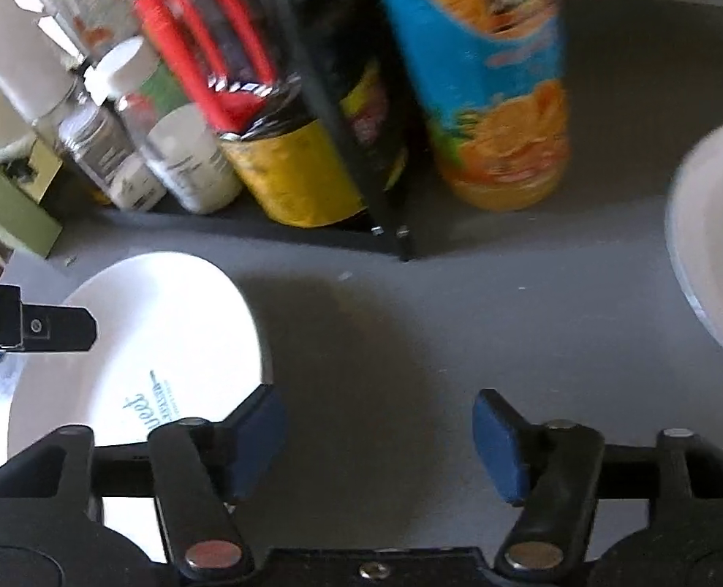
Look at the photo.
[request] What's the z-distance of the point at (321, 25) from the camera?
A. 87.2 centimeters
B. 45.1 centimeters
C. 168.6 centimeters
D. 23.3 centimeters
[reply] D. 23.3 centimeters
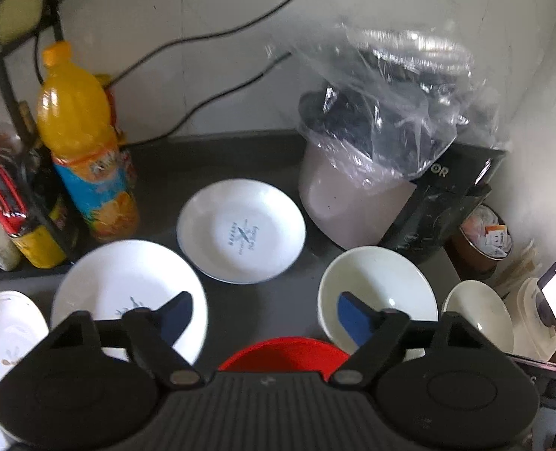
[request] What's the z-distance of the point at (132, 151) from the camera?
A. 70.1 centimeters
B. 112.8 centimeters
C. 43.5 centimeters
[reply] C. 43.5 centimeters
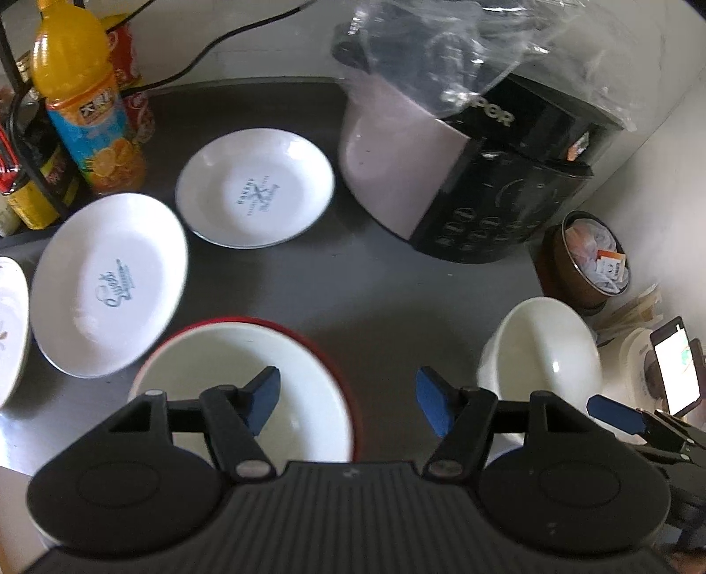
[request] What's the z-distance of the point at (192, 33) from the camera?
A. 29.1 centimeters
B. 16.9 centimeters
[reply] A. 29.1 centimeters
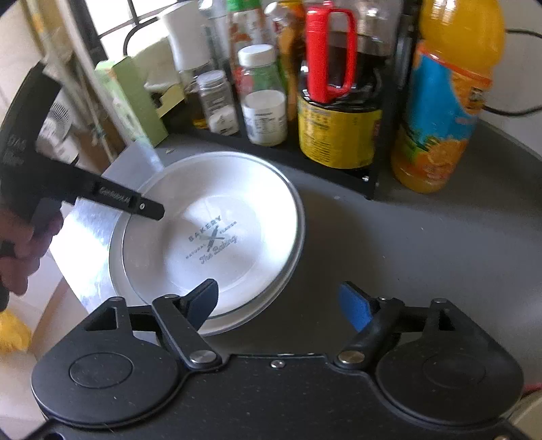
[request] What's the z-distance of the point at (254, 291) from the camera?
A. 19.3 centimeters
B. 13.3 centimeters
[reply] A. 19.3 centimeters
